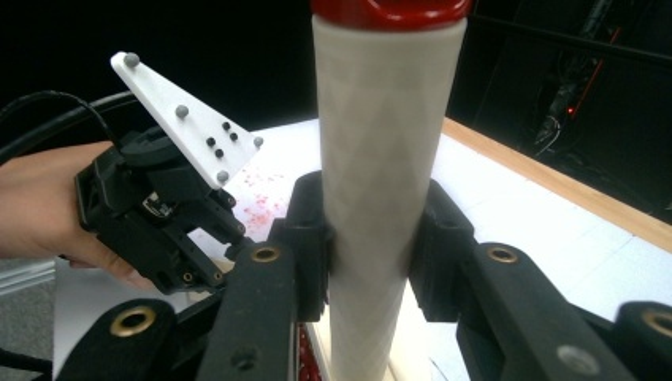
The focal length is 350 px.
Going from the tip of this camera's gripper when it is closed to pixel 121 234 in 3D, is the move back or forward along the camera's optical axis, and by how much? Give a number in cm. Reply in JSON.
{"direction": "forward", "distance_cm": 7.5}

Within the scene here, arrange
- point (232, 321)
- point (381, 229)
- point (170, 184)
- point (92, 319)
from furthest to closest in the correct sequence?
point (92, 319)
point (170, 184)
point (381, 229)
point (232, 321)

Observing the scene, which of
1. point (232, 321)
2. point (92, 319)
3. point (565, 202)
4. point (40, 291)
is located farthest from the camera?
point (40, 291)

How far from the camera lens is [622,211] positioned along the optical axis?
16.52 inches

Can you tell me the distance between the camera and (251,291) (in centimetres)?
6.2

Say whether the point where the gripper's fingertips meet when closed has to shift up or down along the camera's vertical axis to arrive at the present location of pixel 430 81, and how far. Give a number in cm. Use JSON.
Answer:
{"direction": "up", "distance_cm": 2.8}

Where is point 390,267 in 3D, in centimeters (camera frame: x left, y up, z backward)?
(-1.4, -1.9, -8.7)

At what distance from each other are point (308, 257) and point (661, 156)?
1.80 meters

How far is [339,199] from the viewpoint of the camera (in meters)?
0.08

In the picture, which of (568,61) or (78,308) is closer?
(78,308)

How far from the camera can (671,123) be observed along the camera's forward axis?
1296 mm

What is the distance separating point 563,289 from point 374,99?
0.32 m

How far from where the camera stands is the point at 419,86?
62mm

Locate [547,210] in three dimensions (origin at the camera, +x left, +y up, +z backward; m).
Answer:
(-0.241, -0.021, -0.387)

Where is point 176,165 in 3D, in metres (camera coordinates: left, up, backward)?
(0.083, 0.013, -0.179)

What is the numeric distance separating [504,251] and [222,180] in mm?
138

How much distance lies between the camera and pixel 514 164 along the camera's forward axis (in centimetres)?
50.0

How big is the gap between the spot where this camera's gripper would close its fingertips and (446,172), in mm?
355

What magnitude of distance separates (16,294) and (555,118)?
2.29m

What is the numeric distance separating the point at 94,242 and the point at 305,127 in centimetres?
35.8

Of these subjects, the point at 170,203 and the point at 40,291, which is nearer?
the point at 170,203

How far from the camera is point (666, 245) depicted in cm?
37.3

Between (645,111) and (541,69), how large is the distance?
522 millimetres

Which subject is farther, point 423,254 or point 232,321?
point 423,254

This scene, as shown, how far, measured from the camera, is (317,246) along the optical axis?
0.08m

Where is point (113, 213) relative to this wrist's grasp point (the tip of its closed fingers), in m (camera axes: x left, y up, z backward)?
(0.126, -0.003, -0.068)

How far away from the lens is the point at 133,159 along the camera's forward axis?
176 millimetres
